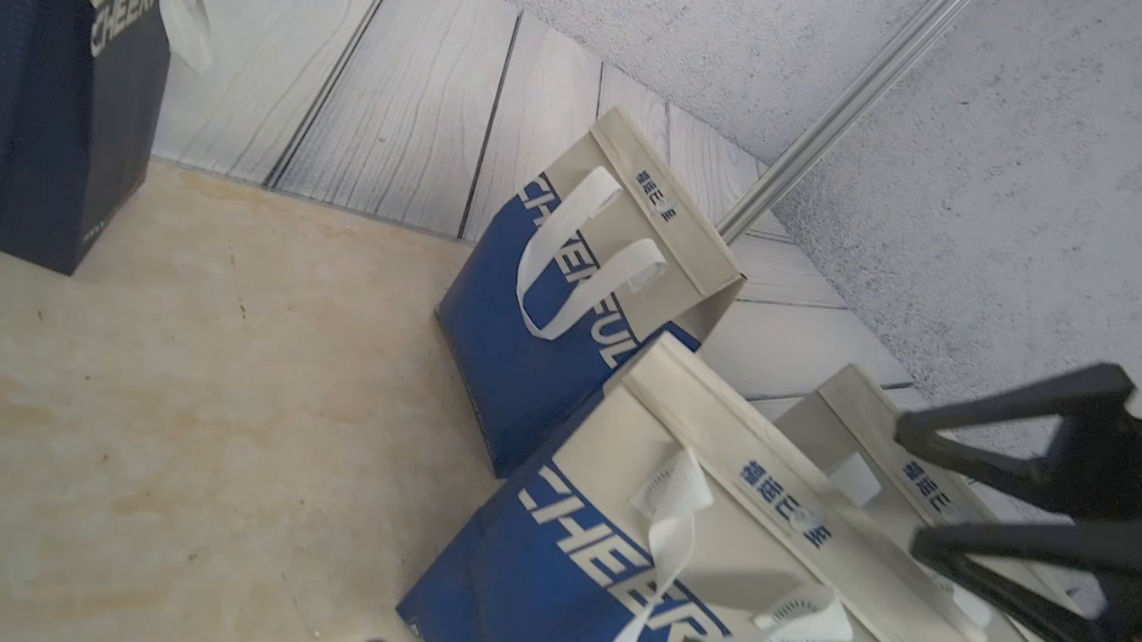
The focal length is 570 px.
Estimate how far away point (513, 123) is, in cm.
63.7
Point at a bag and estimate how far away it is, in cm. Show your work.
Location: (603, 252)
Edges: (462, 374), (692, 199)
Span in pixels = √((692 - 462)² + (374 - 199)²) = 289 px
Actual span ≈ 22.8 cm
Distance = focal length · actual span / span in pixels = 570 · 22.8 / 289 = 45.0 cm
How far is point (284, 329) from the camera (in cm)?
45.1
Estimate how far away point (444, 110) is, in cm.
58.7
